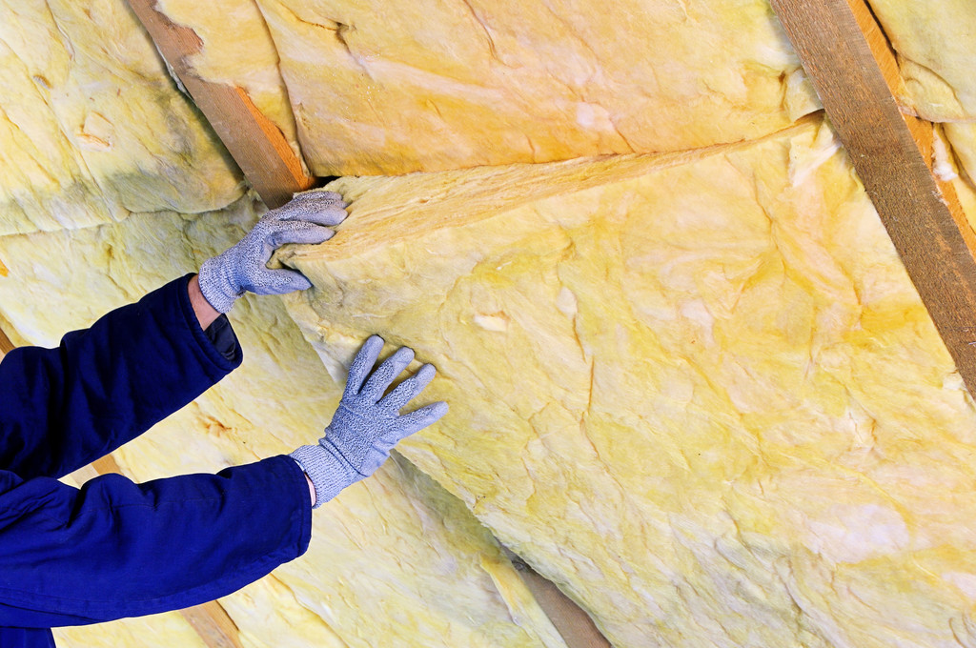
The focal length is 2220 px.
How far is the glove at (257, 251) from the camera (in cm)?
290.0
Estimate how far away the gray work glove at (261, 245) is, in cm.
290.0
